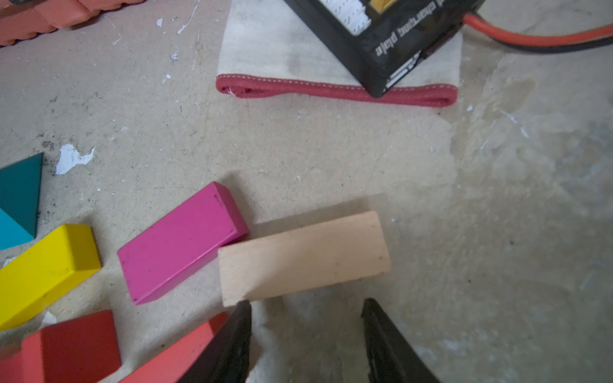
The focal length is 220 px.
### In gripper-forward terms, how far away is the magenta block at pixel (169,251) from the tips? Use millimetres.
19mm

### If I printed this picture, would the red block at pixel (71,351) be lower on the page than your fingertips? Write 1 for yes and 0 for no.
1

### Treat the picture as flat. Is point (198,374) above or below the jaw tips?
Below

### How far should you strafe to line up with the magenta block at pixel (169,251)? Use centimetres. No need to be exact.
Left: 6cm

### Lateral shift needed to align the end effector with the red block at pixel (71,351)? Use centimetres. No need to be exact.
Left: 11cm

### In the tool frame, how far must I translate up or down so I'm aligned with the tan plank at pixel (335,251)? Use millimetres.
Up: 25mm

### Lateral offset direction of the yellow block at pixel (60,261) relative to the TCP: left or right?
Left

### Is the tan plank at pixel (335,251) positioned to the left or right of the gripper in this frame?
Right

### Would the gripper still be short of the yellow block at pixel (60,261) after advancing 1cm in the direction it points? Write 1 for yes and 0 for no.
1

